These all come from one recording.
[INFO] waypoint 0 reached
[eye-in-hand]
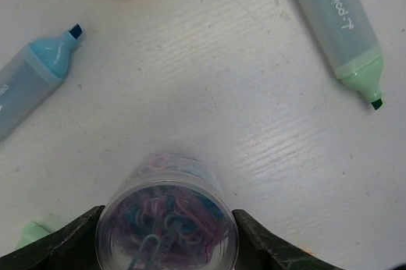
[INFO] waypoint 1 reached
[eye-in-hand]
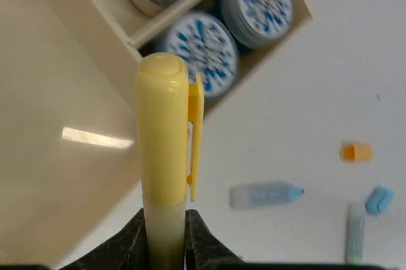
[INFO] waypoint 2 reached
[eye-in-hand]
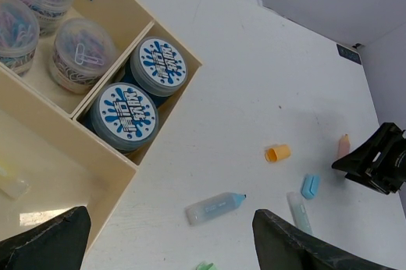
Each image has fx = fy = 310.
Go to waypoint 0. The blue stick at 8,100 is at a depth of 16 cm.
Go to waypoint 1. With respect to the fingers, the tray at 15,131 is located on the left.
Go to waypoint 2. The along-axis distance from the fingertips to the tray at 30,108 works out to 14 cm.
